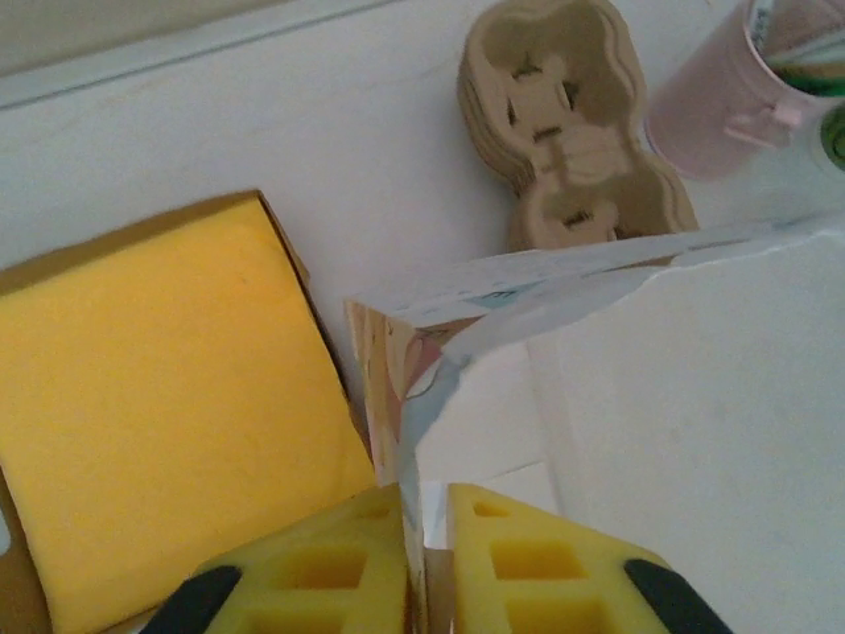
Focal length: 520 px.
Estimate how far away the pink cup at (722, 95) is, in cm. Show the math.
Physical size ≈ 8.1 cm
Endpoints: (690, 60), (769, 147)
Size in pixels = √((769 − 690)² + (147 − 60)²) = 118 px
Distance from the camera = focal length × physical size ÷ size in pixels = 520 × 8.1 ÷ 118 = 35.7 cm
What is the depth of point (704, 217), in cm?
41.1
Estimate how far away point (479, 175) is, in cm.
39.5
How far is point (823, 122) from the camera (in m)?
0.421
